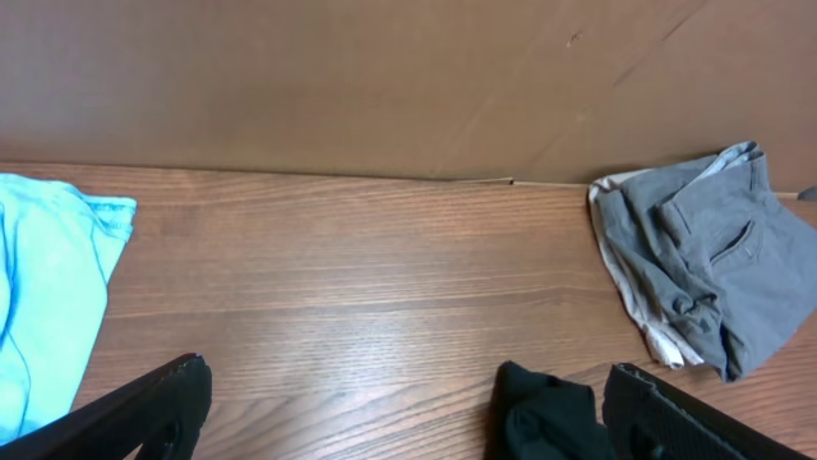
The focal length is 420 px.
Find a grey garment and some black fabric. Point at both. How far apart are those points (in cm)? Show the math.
Grey garment: pixel (716, 248), depth ≈ 55.2 cm
Black fabric: pixel (543, 427), depth ≈ 40.7 cm
Offset in the image plane ≈ 32.8 cm
Depth offset = 55.2 - 40.7 = 14.5 cm
Straight-line distance = √(offset in the image plane² + depth offset²) = √(32.8² + 14.5²) = 35.9 cm
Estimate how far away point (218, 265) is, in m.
0.444
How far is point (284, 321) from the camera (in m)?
0.442
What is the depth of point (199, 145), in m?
0.435
